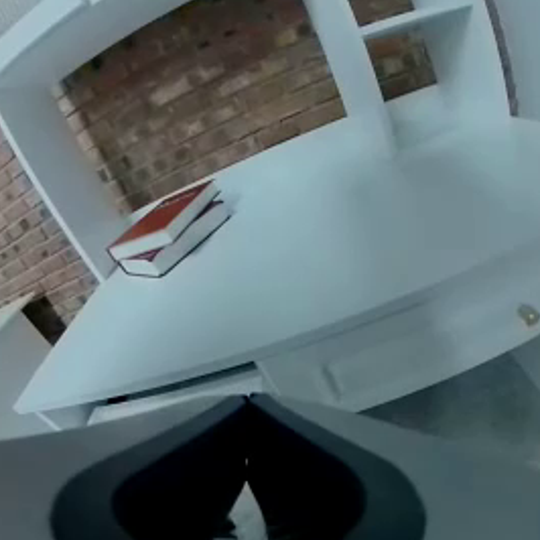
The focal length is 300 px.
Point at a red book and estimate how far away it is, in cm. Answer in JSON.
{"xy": [167, 218], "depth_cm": 57.5}
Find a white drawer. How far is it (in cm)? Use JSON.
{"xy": [474, 319], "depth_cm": 28.4}
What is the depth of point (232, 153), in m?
0.84
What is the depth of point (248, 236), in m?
0.54
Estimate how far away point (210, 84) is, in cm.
75.5
